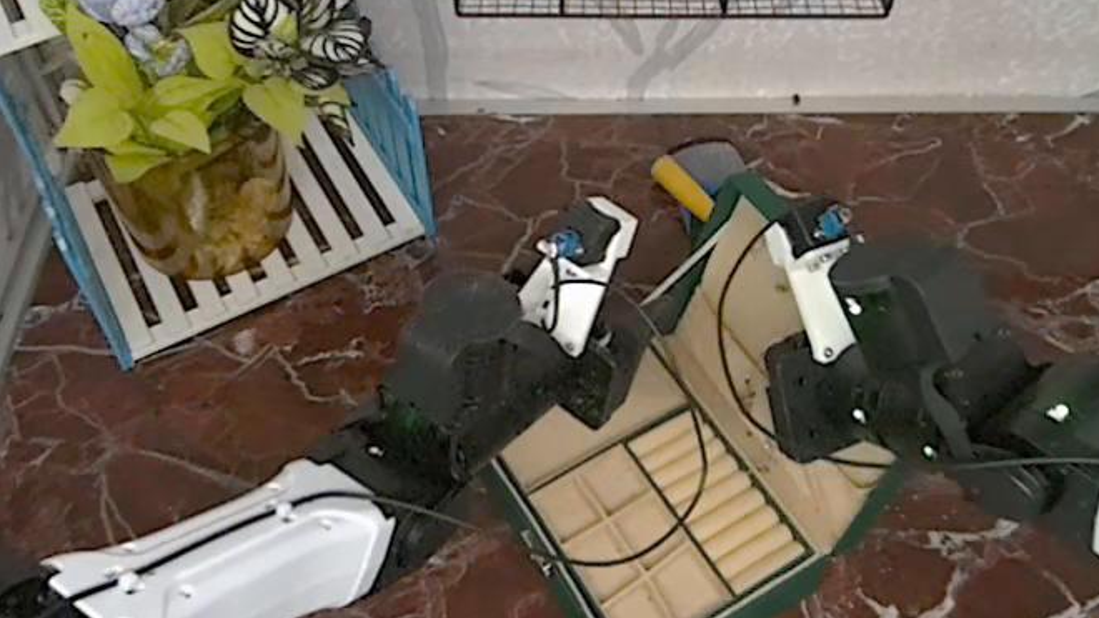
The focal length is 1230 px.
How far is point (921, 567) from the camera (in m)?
0.930
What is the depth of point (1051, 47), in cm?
122.9
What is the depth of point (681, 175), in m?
1.147
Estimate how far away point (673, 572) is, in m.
0.876
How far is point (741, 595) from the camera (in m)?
0.853
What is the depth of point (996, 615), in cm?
90.2
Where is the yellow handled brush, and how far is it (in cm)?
(693, 172), 115.4 cm
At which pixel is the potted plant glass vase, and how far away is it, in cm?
(192, 112), 88.1 cm
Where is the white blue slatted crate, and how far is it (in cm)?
(360, 189), 114.2 cm
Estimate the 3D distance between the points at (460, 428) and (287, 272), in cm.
44.4
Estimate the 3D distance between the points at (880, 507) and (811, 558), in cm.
6.6
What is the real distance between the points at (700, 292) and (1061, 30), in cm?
51.7
